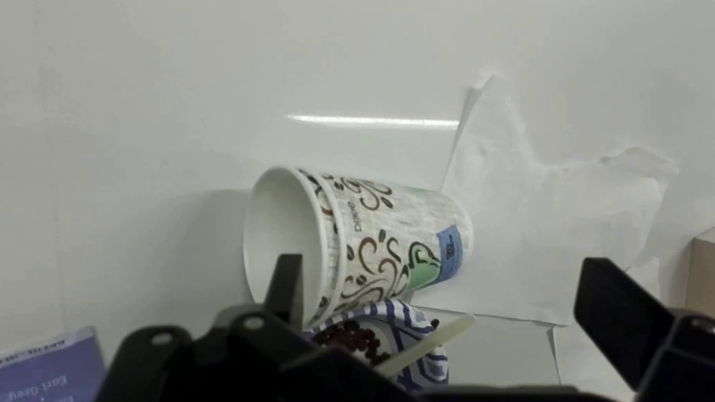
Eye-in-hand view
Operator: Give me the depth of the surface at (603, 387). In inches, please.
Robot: ~21.3 in
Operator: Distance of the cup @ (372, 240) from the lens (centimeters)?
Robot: ~26.3 cm
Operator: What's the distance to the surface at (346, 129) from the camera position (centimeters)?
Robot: ~33.0 cm
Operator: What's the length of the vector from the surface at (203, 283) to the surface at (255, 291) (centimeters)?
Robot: ~3.3 cm
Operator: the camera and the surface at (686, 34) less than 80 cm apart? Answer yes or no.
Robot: yes
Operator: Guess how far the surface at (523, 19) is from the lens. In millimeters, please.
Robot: ~381 mm
